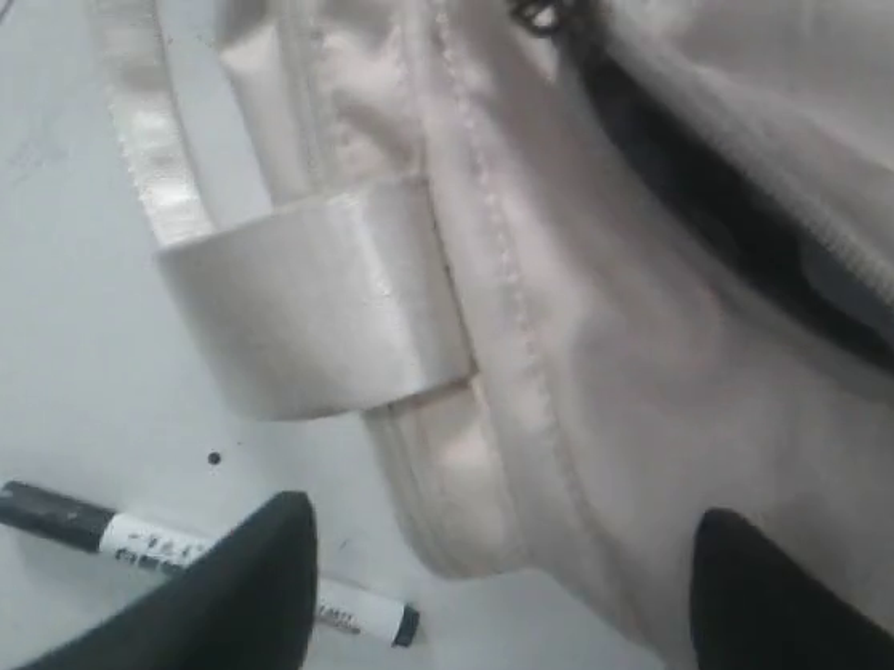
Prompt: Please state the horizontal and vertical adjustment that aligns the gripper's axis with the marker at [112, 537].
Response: 12.0 cm to the left, 7.1 cm down

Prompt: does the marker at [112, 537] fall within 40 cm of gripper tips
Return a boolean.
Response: true

